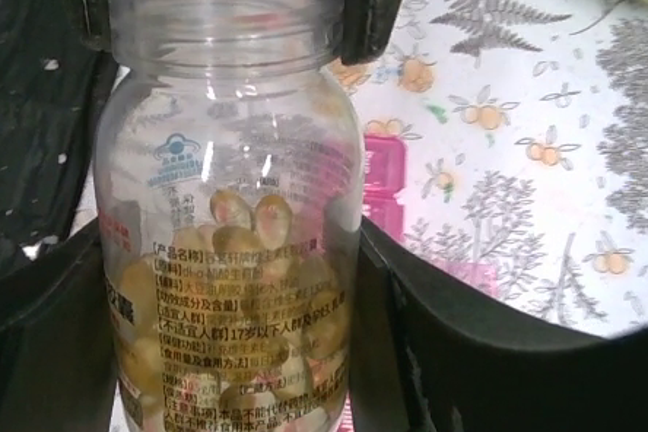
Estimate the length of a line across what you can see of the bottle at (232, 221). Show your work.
Actual size: about 4.8 cm
Opposite edges: (99, 221), (359, 221)
Apparent size = 359 - 99 = 260 px
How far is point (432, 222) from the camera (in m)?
0.288
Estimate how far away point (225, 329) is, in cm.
9.6
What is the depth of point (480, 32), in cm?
31.1
